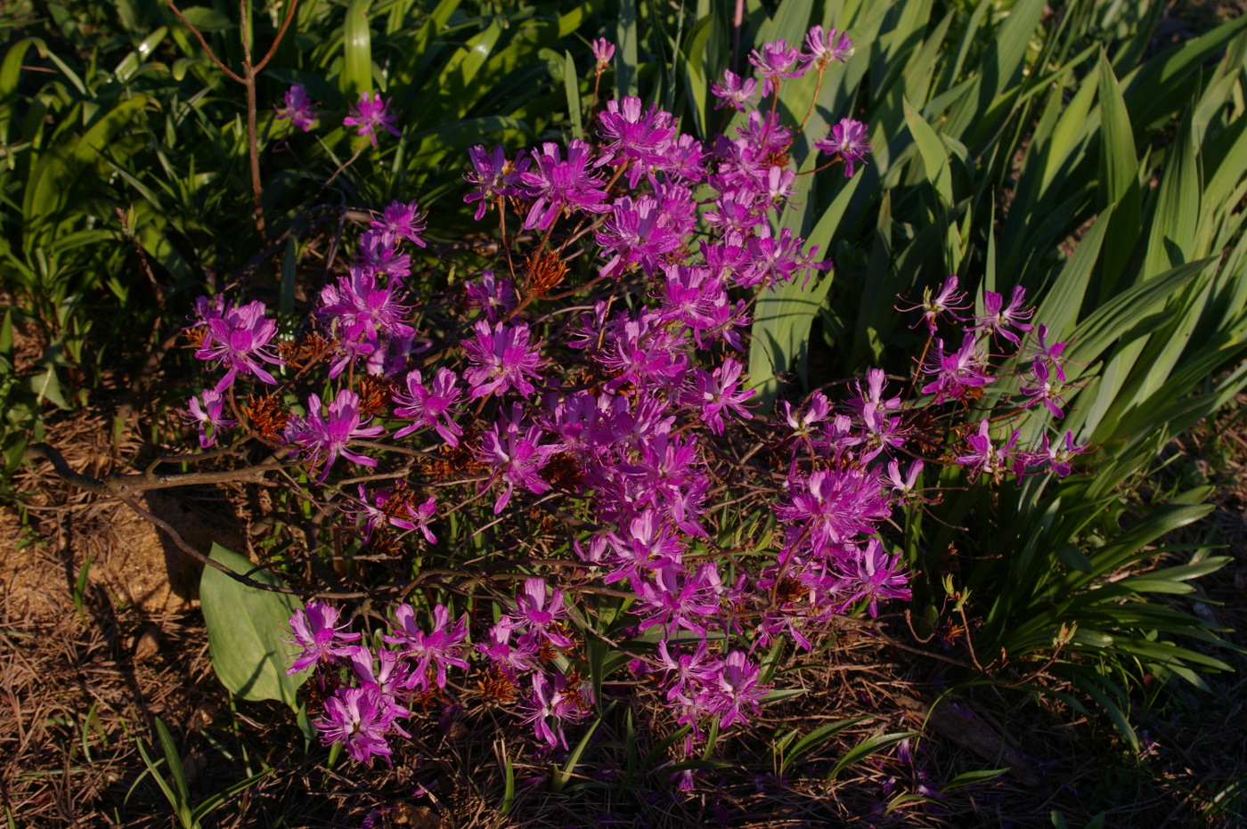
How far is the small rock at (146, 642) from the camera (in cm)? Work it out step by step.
Edges: (151, 625), (144, 661)
Real span: about 2.0 cm
Span in the image = sqrt((151 - 144)^2 + (661 - 625)^2) = 37 px
Focal length: about 2240 px
Depth = focal length * real span / span in the image = 2240 * 2.0 / 37 = 121.1 cm
